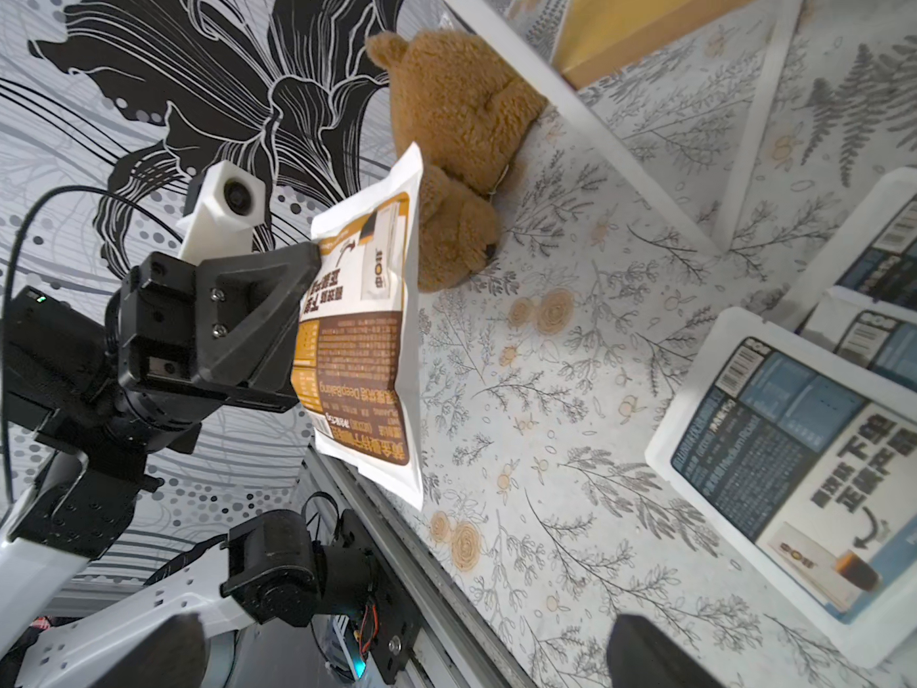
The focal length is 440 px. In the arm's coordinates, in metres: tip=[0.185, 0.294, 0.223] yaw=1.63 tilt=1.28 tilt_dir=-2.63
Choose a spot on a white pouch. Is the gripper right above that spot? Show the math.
White pouch: pixel (865, 492)
Going straight down, the gripper lands at: (796, 670)
Offset right in the picture ≈ 0.054 m
Offset up in the picture ≈ 0.055 m
Picture right, in the arm's axes = (cos(yaw), sin(yaw)) = (cos(1.63), sin(1.63)) = (-0.059, 0.998)
Picture up, in the arm's axes = (-sin(yaw), cos(yaw)) = (-0.998, -0.059)
Move = offset right · picture right + offset up · picture up = 0.054 · (-0.059, 0.998) + 0.055 · (-0.998, -0.059) = (-0.058, 0.051) m
New position = tip + move = (0.185, 0.294) + (-0.058, 0.051) = (0.127, 0.345) m
Distance to move = √((-0.058)² + 0.051²) = 0.077 m
Lined up (within 0.02 m)? 0.077 ≥ 0.02, so no
